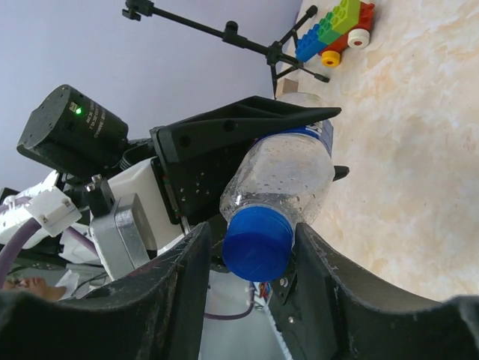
grip width for the blue cap: 28 mm.
estimated width of the bottle: 51 mm.
far object the blue cap vs the bottle: The bottle.
